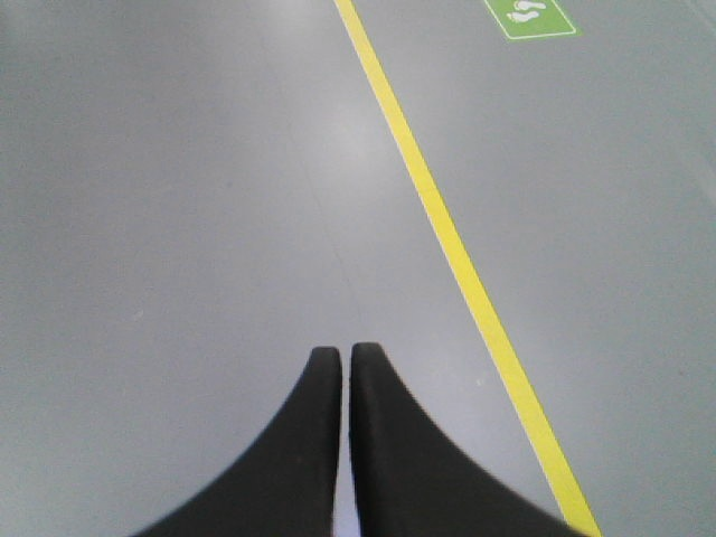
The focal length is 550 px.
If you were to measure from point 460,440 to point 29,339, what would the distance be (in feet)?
2.848

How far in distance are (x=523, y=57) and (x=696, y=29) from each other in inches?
30.08

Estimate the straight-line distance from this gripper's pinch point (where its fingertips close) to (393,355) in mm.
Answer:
1075

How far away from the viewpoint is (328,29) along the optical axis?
171.8cm

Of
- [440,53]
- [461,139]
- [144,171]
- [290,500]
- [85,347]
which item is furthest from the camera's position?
[440,53]

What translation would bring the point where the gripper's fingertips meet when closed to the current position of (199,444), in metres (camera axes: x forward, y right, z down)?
(0.907, -0.266, 0.341)

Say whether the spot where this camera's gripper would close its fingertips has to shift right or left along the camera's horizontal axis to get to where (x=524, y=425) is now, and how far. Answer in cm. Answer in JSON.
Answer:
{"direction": "right", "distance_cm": 36.6}

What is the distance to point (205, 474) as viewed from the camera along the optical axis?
1.002 meters

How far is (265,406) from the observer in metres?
1.079

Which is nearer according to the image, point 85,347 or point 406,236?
point 85,347

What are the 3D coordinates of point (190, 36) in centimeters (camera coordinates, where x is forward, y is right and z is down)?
(161.6, -44.4, -60.5)

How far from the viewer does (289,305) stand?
3.935 ft

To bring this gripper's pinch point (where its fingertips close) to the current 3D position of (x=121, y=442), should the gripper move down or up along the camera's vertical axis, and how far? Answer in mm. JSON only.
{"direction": "down", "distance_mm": 331}

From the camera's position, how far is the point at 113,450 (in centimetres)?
100.5

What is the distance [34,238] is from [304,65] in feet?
2.820

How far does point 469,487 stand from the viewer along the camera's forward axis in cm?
7.2

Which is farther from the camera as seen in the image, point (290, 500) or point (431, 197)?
point (431, 197)

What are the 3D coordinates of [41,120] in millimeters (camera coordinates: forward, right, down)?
(1384, -749, -309)

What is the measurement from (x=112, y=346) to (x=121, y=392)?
0.097 m

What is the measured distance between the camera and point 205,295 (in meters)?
1.186

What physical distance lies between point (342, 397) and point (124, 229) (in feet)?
4.101

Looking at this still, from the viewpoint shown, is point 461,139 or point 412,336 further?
point 461,139

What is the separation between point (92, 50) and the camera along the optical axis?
153.5 cm

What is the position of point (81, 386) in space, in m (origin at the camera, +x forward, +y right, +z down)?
(1.056, -0.497, 0.270)

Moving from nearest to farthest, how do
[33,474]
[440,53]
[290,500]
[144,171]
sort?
[290,500], [33,474], [144,171], [440,53]

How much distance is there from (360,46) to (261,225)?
2.392 feet

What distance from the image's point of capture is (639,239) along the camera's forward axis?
4.698 feet
